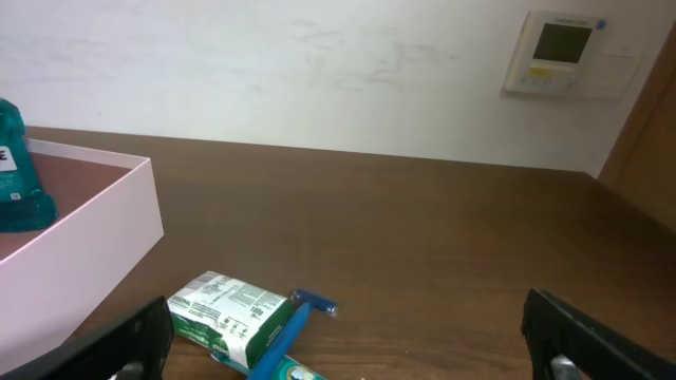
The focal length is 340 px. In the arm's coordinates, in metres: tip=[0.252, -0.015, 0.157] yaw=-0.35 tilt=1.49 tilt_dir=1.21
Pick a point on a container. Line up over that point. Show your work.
Container: at (95, 228)
Spot straight below the gripper: below the image
Offset right in the image ≈ -0.176 m
Offset up in the image ≈ 0.148 m
Image right, in the arm's axes = (cos(yaw), sin(yaw)) = (cos(-0.35), sin(-0.35)) = (0.939, -0.343)
Image up, in the arm's axes = (-sin(yaw), cos(yaw)) = (0.343, 0.939)
Move = offset right × image right + offset up × image up = -0.176 × (0.939, -0.343) + 0.148 × (0.343, 0.939) = (-0.114, 0.199) m
Target = tip + move = (0.252, -0.015) + (-0.114, 0.199) = (0.138, 0.184) m
Length of the move = √((-0.114)² + 0.199²) = 0.229 m
Lined up before the move (within 0.02 m)? 0.229 ≥ 0.02, so no
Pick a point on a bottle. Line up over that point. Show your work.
Bottle: at (16, 168)
Spot straight below the gripper: below the image
Offset right in the image ≈ -0.288 m
Offset up in the image ≈ 0.216 m
Image right, in the arm's axes = (cos(yaw), sin(yaw)) = (cos(-0.35), sin(-0.35)) = (0.939, -0.343)
Image up, in the arm's axes = (-sin(yaw), cos(yaw)) = (0.343, 0.939)
Move = offset right × image right + offset up × image up = -0.288 × (0.939, -0.343) + 0.216 × (0.343, 0.939) = (-0.196, 0.302) m
Target = tip + move = (0.252, -0.015) + (-0.196, 0.302) = (0.056, 0.287) m
Length of the move = √((-0.196)² + 0.302²) = 0.360 m
Lined up before the move (within 0.02 m)? 0.360 ≥ 0.02, so no
